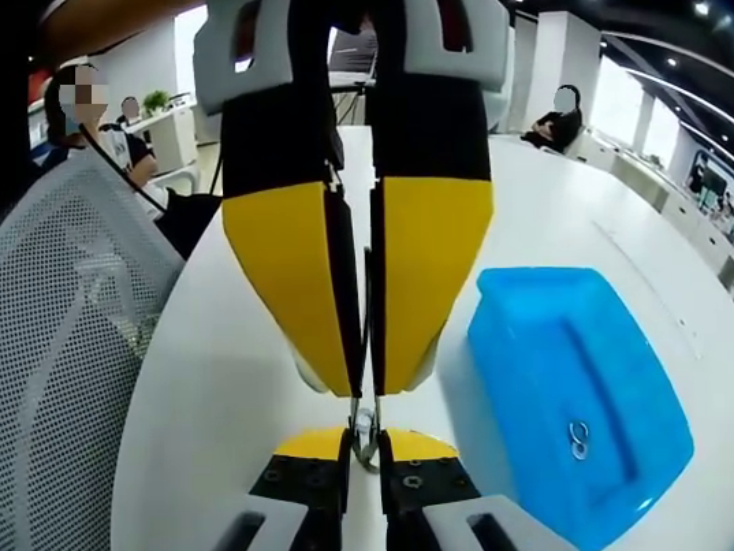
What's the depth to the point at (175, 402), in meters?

Looks like 0.139 m.

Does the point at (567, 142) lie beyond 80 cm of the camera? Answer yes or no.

yes

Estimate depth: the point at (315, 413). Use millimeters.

Around 146 mm.

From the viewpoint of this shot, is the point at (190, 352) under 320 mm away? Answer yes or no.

yes

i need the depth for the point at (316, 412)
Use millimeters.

It's roughly 147 mm from the lens.

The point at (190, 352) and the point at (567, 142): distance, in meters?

About 2.546 m apart.

